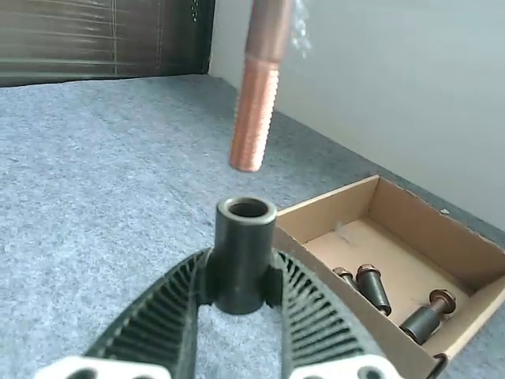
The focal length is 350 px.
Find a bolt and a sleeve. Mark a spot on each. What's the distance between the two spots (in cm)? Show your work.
Bolt: pixel (255, 87), depth ≈ 8.1 cm
Sleeve: pixel (245, 253), depth ≈ 10.3 cm
Gap across the image ≈ 4.2 cm
Depth gap = 10.3 - 8.1 = 2.2 cm
Total distance = sqrt(gap across the image^2 + depth gap^2) = sqrt(4.2^2 + 2.2^2) = 4.7 cm
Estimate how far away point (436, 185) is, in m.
0.470
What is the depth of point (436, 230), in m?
0.338
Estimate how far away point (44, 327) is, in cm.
22.7
